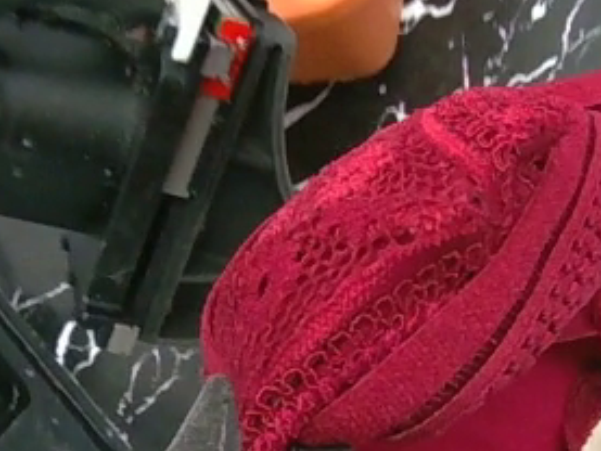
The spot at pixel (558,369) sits 6.3 inches from the camera.
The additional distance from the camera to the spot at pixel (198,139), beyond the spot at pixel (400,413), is 5.2 inches.
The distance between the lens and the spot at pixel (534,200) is 5.0 inches.
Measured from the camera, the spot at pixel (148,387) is 17.6 inches away.
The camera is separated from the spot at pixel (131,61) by 9.8 inches.
